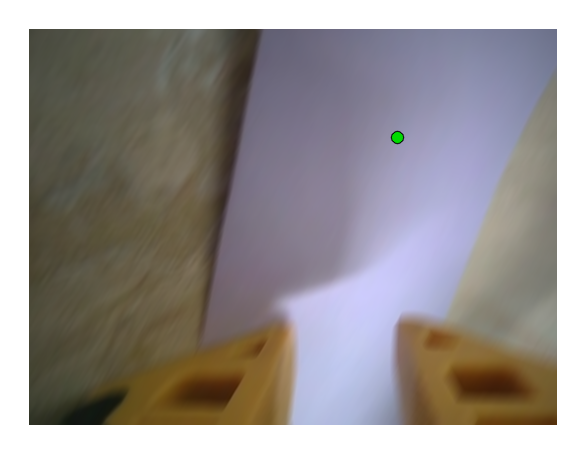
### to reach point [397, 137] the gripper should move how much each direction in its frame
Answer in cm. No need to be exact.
Go 1 cm right, 4 cm up and 1 cm forward.

